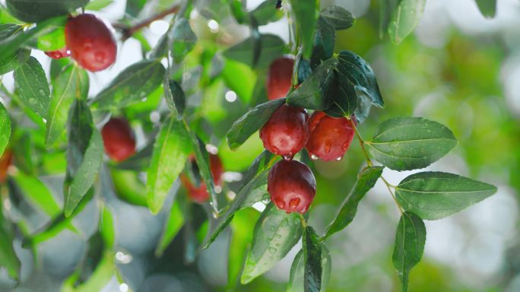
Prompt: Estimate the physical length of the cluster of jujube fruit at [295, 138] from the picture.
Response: Approx. 6.6 centimeters

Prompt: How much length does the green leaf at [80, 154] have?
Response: Approx. 5.1 centimeters

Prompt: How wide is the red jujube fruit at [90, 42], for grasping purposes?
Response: Approx. 2.1 centimeters

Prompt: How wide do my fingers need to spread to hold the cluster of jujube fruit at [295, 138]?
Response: Approx. 3.9 centimeters

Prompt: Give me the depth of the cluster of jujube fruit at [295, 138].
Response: Approx. 44.3 centimeters

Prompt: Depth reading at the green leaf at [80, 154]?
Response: Approx. 45.3 centimeters

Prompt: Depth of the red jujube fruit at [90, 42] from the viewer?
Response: Approx. 48.6 centimeters

